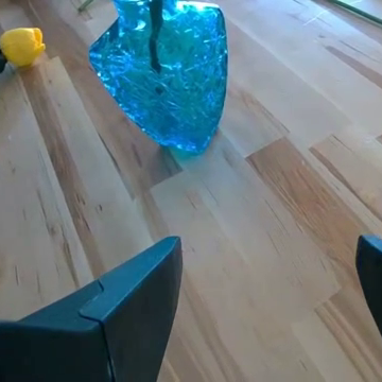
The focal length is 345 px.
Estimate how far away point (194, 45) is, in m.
0.204
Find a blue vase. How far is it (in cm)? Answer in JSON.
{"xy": [165, 68], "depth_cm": 20.5}
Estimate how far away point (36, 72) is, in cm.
36.0
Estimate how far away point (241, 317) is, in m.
0.200
